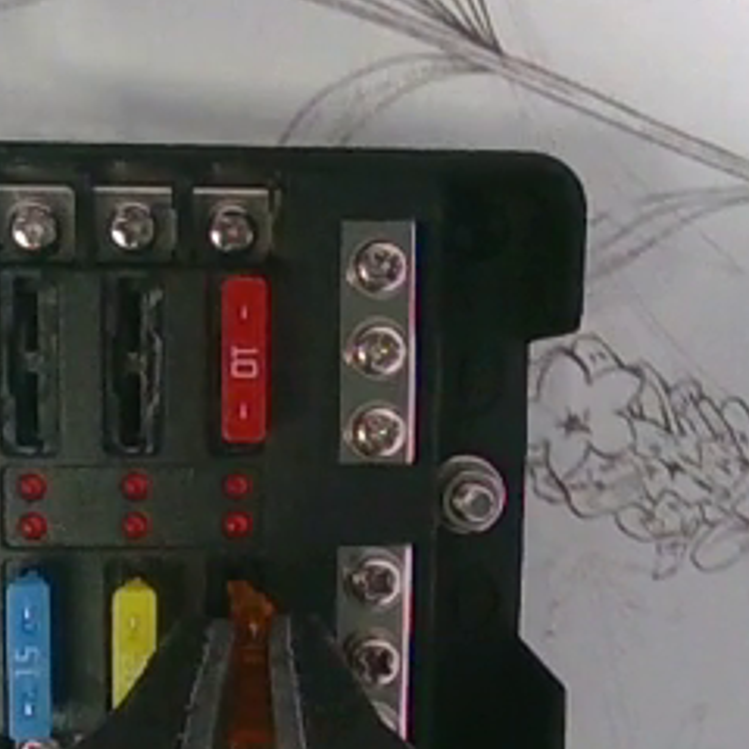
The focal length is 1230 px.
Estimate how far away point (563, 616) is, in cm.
18.5
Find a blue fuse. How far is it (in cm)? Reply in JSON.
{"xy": [26, 647], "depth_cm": 14.8}
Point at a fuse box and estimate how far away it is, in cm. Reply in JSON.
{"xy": [507, 276], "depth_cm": 15.6}
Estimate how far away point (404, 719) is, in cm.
15.6
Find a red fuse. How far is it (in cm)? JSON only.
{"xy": [241, 366], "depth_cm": 14.7}
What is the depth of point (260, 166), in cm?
14.5
